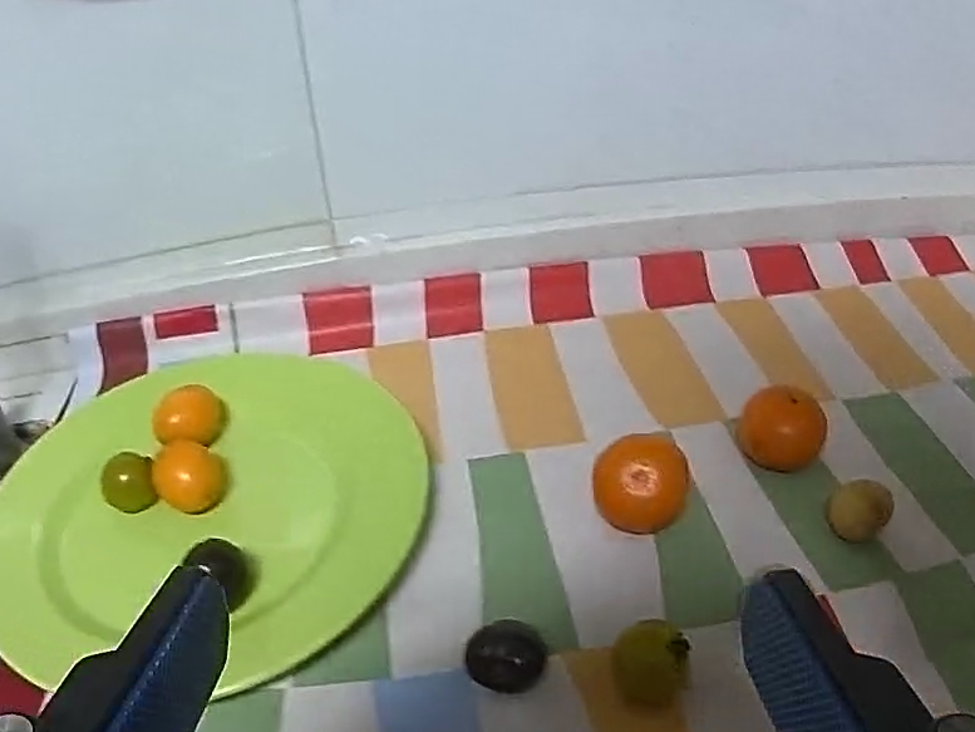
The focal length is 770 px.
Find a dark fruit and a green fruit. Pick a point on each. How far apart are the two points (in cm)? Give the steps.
Dark fruit: pixel (503, 657), depth ≈ 24.4 cm
Green fruit: pixel (650, 657), depth ≈ 23.6 cm
Offset in the image plane ≈ 4.8 cm
Depth offset = 24.4 - 23.6 = 0.8 cm
Straight-line distance = √(offset in the image plane² + depth offset²) = √(4.8² + 0.8²) = 4.9 cm
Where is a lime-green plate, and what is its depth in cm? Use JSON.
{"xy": [329, 463], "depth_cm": 35.0}
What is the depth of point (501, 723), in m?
0.243
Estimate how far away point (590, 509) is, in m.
0.325
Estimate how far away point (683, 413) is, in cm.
37.3
